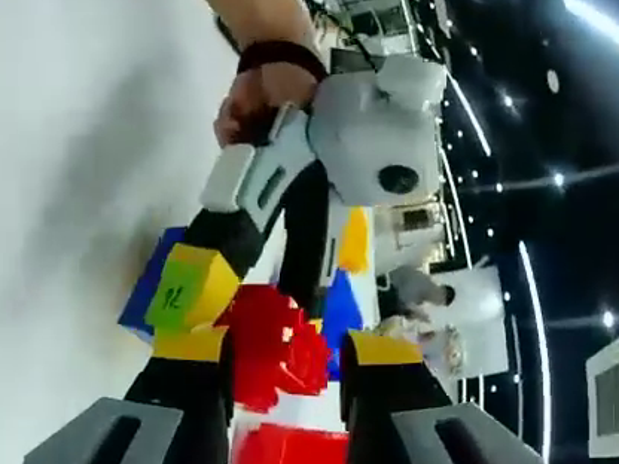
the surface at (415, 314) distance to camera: 2812 millimetres.
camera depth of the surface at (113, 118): 167 millimetres.
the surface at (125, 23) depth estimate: 167 millimetres.
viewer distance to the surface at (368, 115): 142 millimetres.
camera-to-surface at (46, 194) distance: 123 millimetres.
